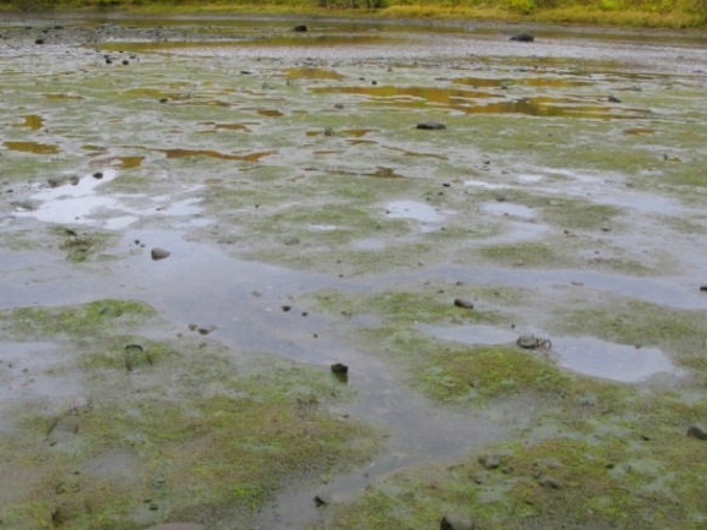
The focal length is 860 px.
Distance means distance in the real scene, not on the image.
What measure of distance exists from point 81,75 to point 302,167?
58.1 feet

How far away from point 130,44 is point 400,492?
48.3 meters

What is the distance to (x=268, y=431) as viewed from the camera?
5.70 m

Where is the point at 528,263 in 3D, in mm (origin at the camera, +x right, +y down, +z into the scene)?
(1865, -15, 9276)

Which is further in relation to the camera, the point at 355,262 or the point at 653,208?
the point at 653,208

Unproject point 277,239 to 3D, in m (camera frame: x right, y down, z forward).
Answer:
(-0.88, -0.30, 9.89)

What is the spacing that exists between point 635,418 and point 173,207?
6.96 meters

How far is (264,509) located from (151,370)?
6.81 feet

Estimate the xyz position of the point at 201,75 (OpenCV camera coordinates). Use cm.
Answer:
(-530, -663, 2976)

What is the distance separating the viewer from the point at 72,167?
13405 mm

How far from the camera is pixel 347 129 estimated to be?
17829mm

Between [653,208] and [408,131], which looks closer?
[653,208]

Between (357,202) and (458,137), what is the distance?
19.4ft

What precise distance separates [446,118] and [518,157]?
496 centimetres

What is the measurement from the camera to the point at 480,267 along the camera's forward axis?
360 inches

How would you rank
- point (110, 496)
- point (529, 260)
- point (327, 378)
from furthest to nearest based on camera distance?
point (529, 260) → point (327, 378) → point (110, 496)

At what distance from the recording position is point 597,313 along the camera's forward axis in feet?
25.9

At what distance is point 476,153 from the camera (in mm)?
15331

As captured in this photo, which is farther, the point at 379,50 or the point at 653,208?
the point at 379,50

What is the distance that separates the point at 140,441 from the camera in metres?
5.54

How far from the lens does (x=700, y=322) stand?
25.5ft

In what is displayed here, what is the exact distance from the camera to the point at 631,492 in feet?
16.9

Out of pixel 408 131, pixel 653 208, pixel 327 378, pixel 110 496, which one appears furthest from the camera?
pixel 408 131
